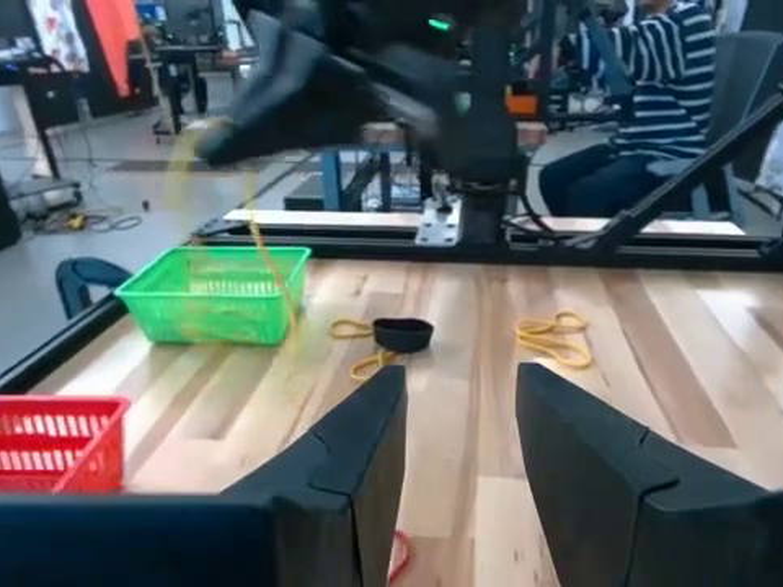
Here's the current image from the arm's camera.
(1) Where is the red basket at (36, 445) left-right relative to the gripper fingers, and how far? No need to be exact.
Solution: Seen from the wrist camera, the red basket at (36, 445) is offset from the fingertips by 10 in to the left.
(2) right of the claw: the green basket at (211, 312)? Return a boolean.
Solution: false
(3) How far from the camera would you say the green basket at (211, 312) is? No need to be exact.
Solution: In camera coordinates, the green basket at (211, 312) has a depth of 18 in.
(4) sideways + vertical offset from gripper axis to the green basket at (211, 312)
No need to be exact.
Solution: The sideways and vertical offset from the gripper's axis to the green basket at (211, 312) is 8 in to the left and 4 in down.
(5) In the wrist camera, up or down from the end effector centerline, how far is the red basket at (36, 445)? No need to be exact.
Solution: Seen from the wrist camera, the red basket at (36, 445) sits off the gripper axis vertically, at 6 in down.
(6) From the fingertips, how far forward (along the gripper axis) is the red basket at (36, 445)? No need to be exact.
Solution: Along the tool axis, the red basket at (36, 445) sits beyond the tool tip by 7 in.
